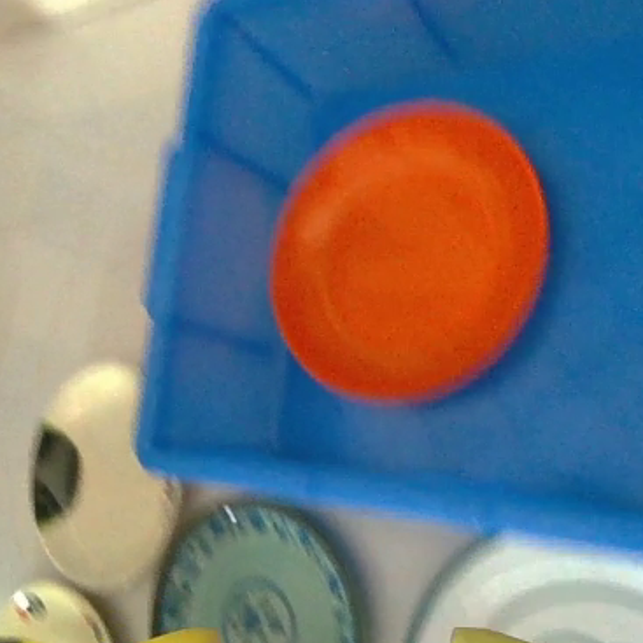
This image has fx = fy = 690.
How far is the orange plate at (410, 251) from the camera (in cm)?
35.3
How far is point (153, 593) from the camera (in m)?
0.428
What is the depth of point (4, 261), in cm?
58.8
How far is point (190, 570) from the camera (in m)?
0.423
